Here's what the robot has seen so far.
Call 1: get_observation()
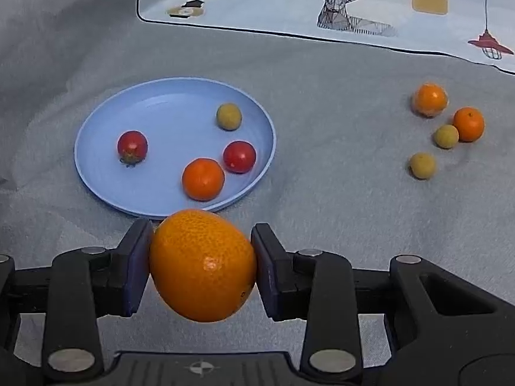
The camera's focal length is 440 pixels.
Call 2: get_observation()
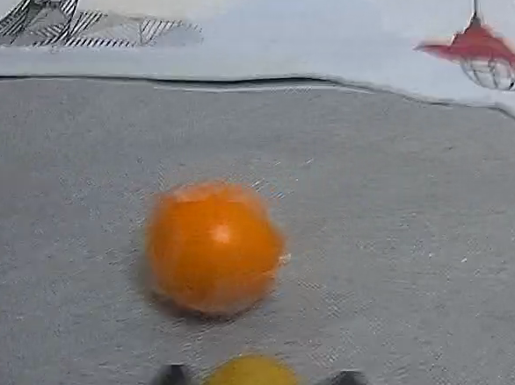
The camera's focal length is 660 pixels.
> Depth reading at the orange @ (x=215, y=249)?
Roughly 6.7 in.
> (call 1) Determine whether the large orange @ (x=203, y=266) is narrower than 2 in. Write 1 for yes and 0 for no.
1
